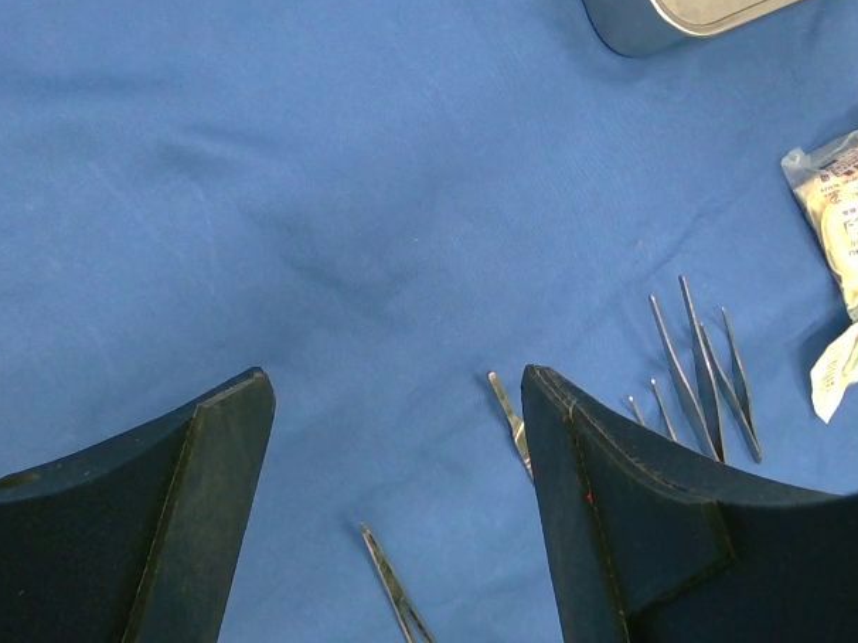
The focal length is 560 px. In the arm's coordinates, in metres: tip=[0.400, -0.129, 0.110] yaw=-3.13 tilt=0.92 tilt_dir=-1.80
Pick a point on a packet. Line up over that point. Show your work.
Packet: pixel (828, 179)
Spot straight below the gripper: (340, 356)
Offset right in the picture ≈ 0.260 m
Offset up in the picture ≈ 0.090 m
Picture right, in the arm's axes = (cos(yaw), sin(yaw)) = (cos(-3.13), sin(-3.13)) = (-1.000, -0.012)
Picture up, in the arm's axes = (-sin(yaw), cos(yaw)) = (0.012, -1.000)
Move = offset right × picture right + offset up × picture up = 0.260 × (-1.000, -0.012) + 0.090 × (0.012, -1.000) = (-0.259, -0.093) m
Goal = tip + move = (0.400, -0.129) + (-0.259, -0.093) = (0.141, -0.222) m
Length of the move = √((-0.259)² + (-0.093)²) = 0.275 m
Lined up before moving (within 0.02 m)? 0.275 ≥ 0.02, so no
